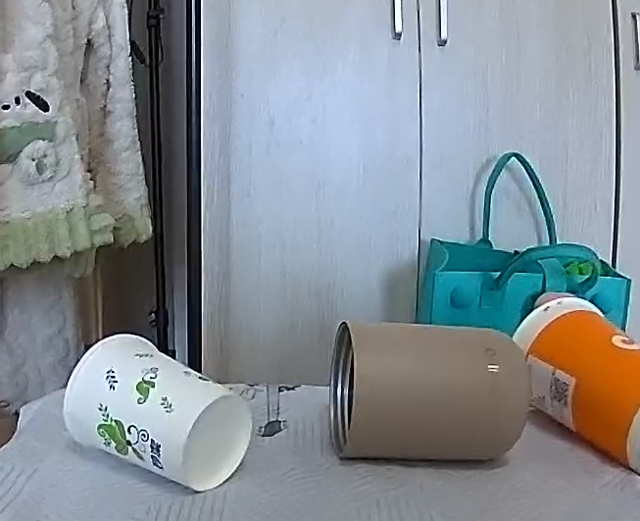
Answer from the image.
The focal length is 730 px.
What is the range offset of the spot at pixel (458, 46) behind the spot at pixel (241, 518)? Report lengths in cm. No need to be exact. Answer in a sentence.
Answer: That's about 80 cm.
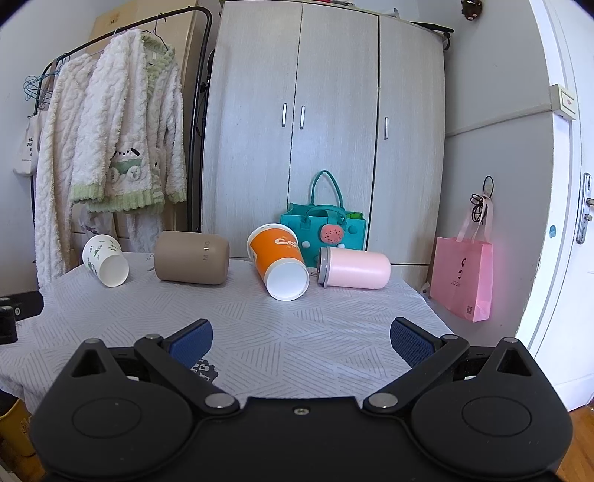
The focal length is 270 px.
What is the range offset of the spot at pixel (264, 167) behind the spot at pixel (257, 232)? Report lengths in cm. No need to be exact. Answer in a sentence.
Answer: That's about 60 cm.
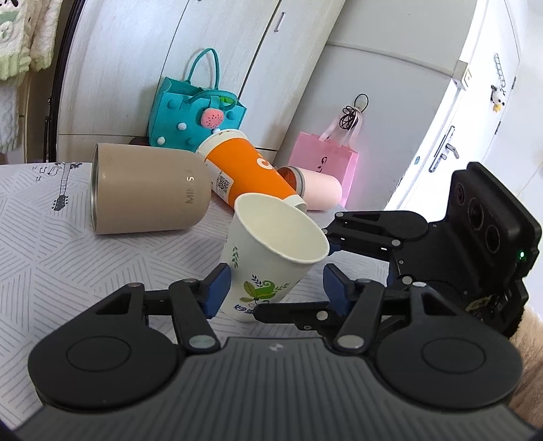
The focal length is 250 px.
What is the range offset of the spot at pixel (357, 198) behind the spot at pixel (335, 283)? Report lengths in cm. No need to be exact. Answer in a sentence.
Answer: That's about 85 cm.
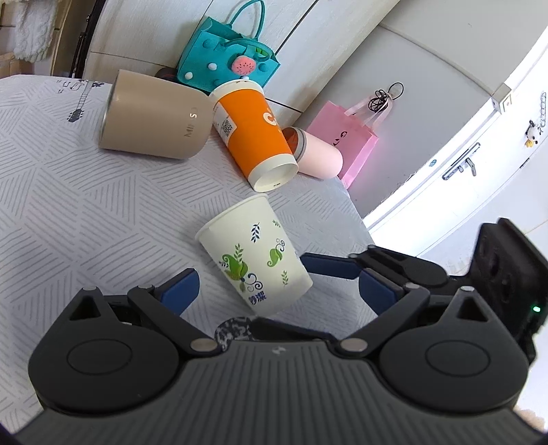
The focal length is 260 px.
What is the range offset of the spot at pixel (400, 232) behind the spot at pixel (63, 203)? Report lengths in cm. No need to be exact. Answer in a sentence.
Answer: That's about 96 cm.
